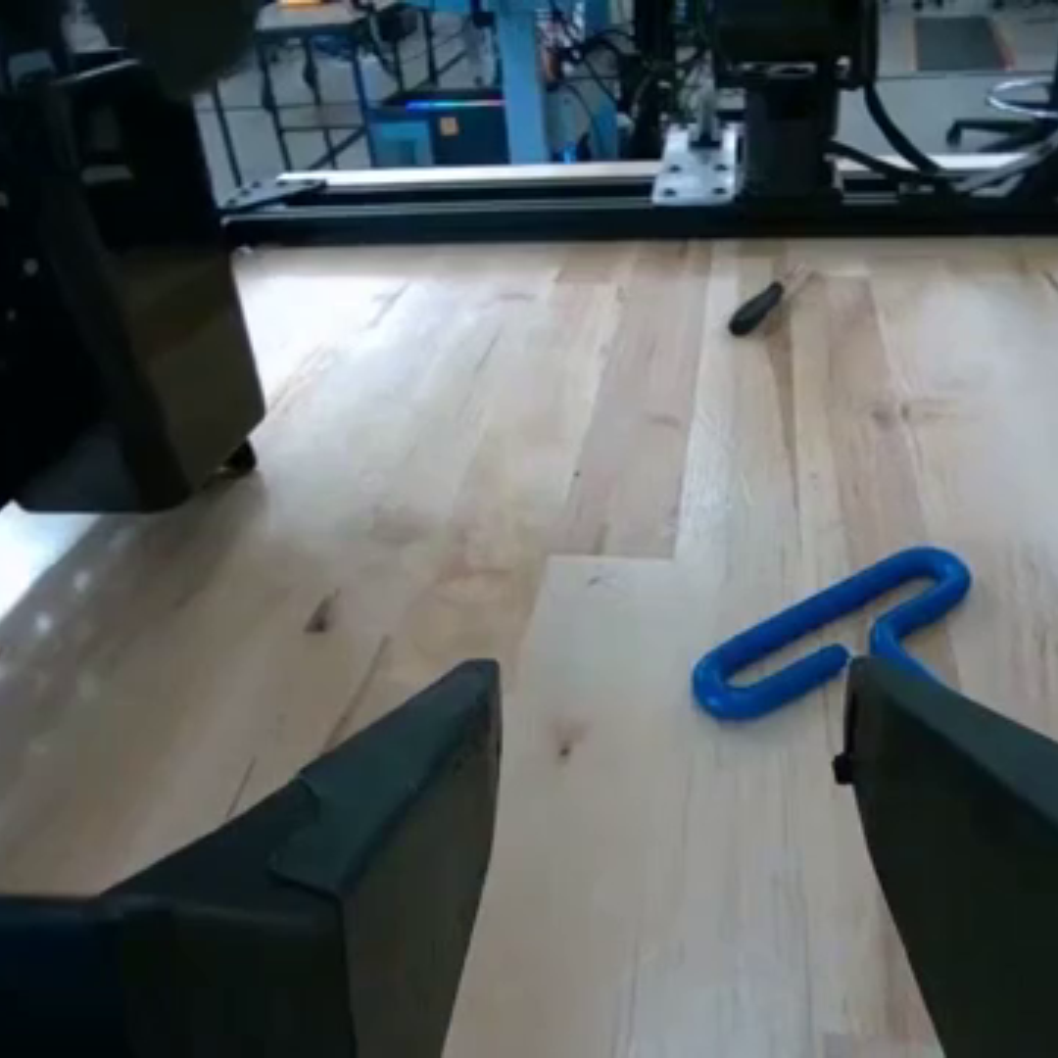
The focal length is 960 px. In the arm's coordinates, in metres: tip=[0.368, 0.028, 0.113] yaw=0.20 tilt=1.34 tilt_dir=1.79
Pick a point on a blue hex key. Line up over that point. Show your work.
Blue hex key: pixel (833, 630)
Spot straight below the gripper: below the picture
Offset right in the picture ≈ 0.053 m
Offset up in the picture ≈ 0.151 m
Picture right, in the arm's axes = (cos(yaw), sin(yaw)) = (cos(0.20), sin(0.20)) = (0.980, 0.199)
Picture up, in the arm's axes = (-sin(yaw), cos(yaw)) = (-0.199, 0.980)
Move = offset right × picture right + offset up × picture up = 0.053 × (0.980, 0.199) + 0.151 × (-0.199, 0.980) = (0.022, 0.159) m
Target = tip + move = (0.368, 0.028) + (0.022, 0.159) = (0.390, 0.187) m
Length of the move = √(0.022² + 0.159²) = 0.161 m
Lined up before moving (within 0.02 m)? 0.161 ≥ 0.02, so no
